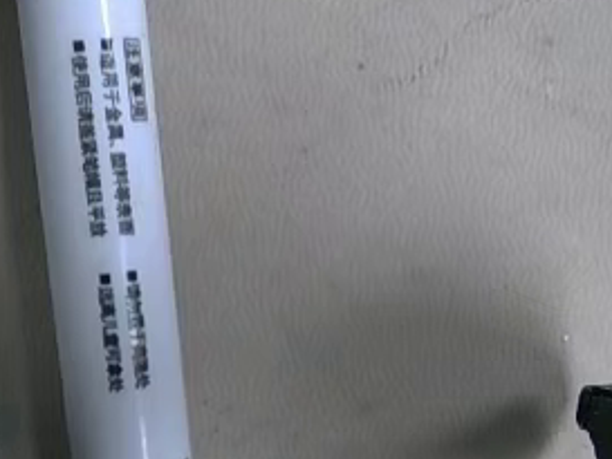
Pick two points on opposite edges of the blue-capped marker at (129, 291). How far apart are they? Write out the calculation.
Physical span: about 1.3 cm
Endpoints: (51, 300), (174, 287)
Apparent span = sqrt((174 - 51)^2 + (300 - 287)^2) = 124 px
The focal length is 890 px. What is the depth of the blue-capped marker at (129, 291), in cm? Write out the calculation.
Distance = focal length * physical span / apparent span = 890 * 1.3 / 124 = 9.3 cm
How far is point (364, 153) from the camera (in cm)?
10.5
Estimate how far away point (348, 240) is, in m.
0.107
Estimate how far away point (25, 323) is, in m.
0.106
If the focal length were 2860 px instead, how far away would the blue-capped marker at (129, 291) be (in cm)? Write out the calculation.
Distance = focal length * physical span / apparent span = 2860 * 1.3 / 124 = 30.0 cm
